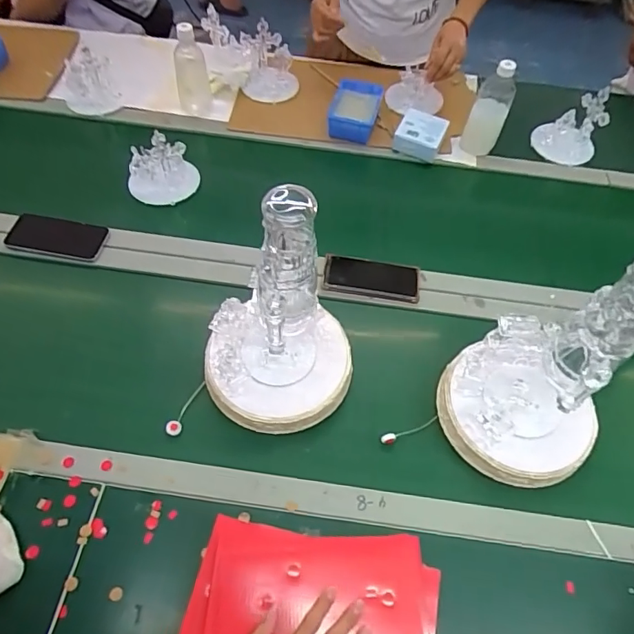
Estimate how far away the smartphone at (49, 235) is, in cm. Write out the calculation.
Opposite edges: (9, 230), (102, 246)
True size parallel to the image plane ≈ 15.9 cm
Apparent size = √((102 - 9)² + (246 - 230)²) = 94 px
Focal length ≈ 480 px
Distance from the camera = focal length × true size / apparent size = 480 × 15.9 / 94 = 81.2 cm
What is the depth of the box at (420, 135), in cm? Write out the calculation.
Opposite edges: (397, 126), (441, 143)
True size parallel to the image plane ≈ 9.6 cm
Apparent size = √((441 - 397)² + (143 - 126)²) = 47 px
Distance from the camera = focal length × true size / apparent size = 480 × 9.6 / 47 = 98.0 cm
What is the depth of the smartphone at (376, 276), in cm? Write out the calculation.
Opposite edges: (323, 271), (418, 285)
True size parallel to the image plane ≈ 16.1 cm
Apparent size = √((418 - 323)² + (285 - 271)²) = 96 px
Distance from the camera = focal length × true size / apparent size = 480 × 16.1 / 96 = 80.5 cm
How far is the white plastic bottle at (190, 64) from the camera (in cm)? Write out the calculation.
Opposite edges: (181, 22), (198, 116)
True size parallel to the image plane ≈ 19.1 cm
Apparent size = √((198 - 181)² + (116 - 22)²) = 96 px
Distance from the camera = focal length × true size / apparent size = 480 × 19.1 / 96 = 95.5 cm
